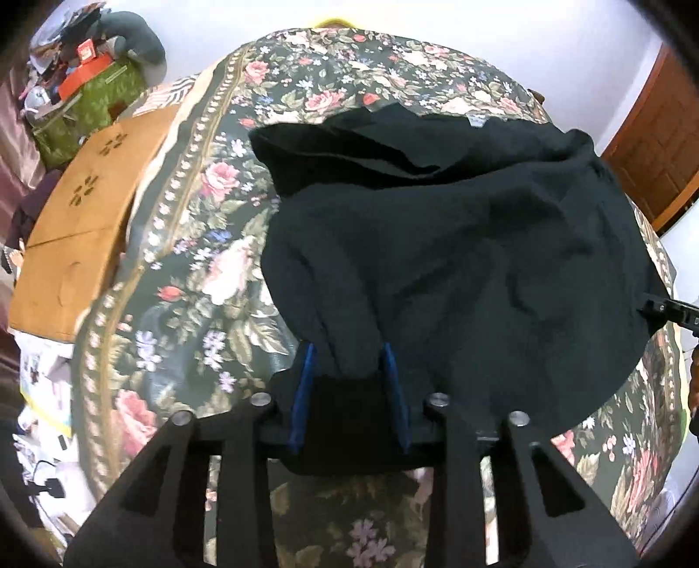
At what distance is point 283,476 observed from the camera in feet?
0.35

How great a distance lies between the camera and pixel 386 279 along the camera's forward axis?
0.439 feet

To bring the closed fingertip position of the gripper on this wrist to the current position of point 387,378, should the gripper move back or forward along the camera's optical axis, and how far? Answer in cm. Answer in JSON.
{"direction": "back", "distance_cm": 3.6}

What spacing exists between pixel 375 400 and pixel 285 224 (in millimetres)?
108

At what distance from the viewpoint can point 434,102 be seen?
13.08 inches

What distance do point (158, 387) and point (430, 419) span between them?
6.61 inches

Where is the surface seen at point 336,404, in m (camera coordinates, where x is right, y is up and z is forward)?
(-0.006, -0.047, 0.095)

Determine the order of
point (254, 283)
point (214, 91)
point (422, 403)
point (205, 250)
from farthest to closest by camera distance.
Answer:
point (214, 91), point (205, 250), point (254, 283), point (422, 403)

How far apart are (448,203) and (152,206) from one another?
0.946 feet

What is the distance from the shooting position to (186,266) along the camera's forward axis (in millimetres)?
194

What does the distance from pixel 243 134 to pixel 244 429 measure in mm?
355

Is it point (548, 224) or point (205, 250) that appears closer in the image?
point (548, 224)

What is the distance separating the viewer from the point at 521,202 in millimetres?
140

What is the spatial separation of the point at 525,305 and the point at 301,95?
0.43m

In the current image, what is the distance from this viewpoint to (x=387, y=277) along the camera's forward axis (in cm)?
13.4

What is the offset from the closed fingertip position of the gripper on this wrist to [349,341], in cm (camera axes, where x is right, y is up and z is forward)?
(0.0, 0.8, -1.2)

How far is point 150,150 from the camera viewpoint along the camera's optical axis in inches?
12.76

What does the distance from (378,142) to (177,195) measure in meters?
0.23

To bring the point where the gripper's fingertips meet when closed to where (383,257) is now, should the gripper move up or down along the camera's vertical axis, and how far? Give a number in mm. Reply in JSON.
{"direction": "up", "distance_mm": 47}

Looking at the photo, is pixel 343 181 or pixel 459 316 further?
pixel 343 181

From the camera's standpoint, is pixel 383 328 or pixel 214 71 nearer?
pixel 383 328

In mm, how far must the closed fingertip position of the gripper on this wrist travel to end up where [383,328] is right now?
21

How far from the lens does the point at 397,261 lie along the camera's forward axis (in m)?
0.14

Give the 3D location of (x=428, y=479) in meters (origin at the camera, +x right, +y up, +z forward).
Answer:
(0.034, -0.088, 0.092)

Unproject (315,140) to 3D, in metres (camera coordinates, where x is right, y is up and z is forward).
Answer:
(-0.024, 0.096, 0.164)

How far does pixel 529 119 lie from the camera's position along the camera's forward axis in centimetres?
38.1

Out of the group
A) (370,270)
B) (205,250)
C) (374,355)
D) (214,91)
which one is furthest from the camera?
(214,91)
